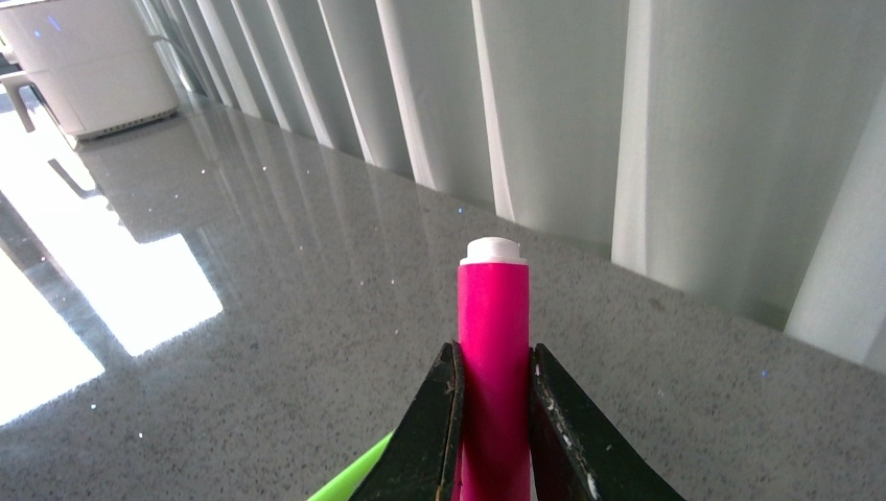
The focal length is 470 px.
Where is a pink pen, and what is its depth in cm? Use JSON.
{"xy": [493, 270], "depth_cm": 9.3}
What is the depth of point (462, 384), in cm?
8.4
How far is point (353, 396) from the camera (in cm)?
33.6
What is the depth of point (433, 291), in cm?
43.8
